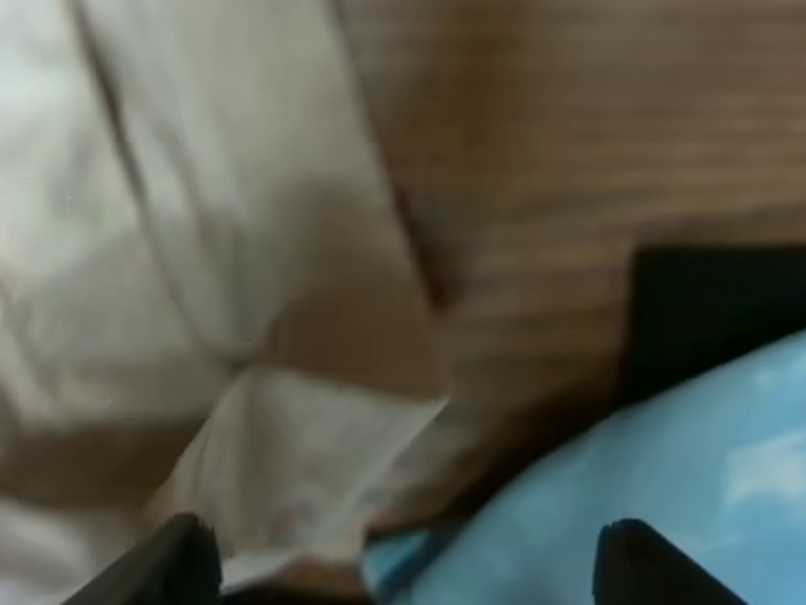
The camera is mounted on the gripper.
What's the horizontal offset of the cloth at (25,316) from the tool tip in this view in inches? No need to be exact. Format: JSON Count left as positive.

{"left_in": 3}

